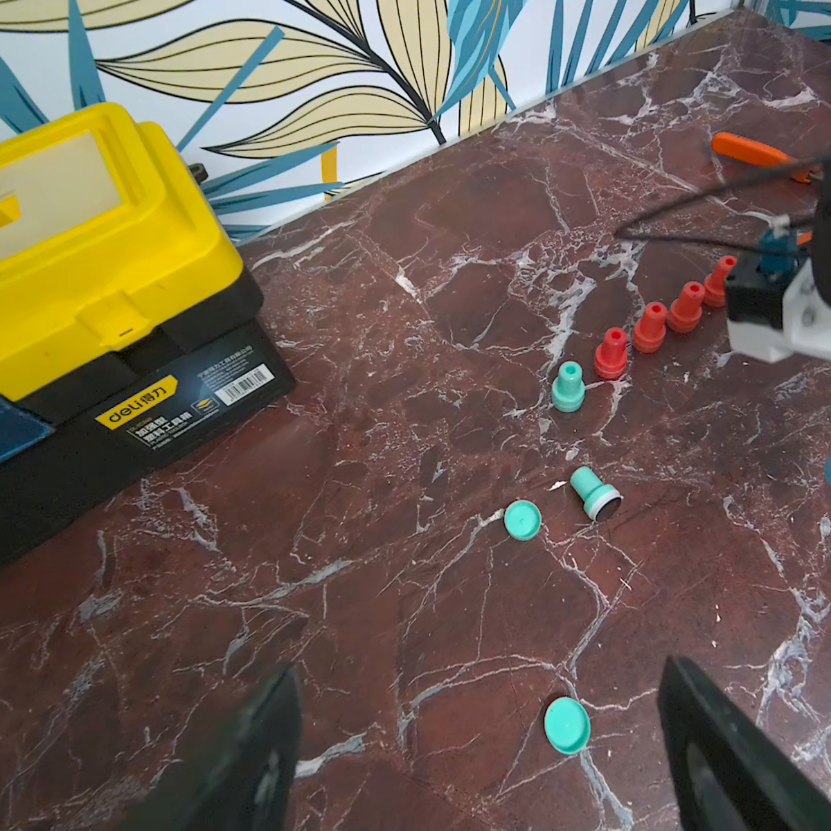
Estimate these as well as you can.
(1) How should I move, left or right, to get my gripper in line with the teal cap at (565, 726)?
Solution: Right.
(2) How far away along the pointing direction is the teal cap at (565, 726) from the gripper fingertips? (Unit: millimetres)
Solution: 108 mm.
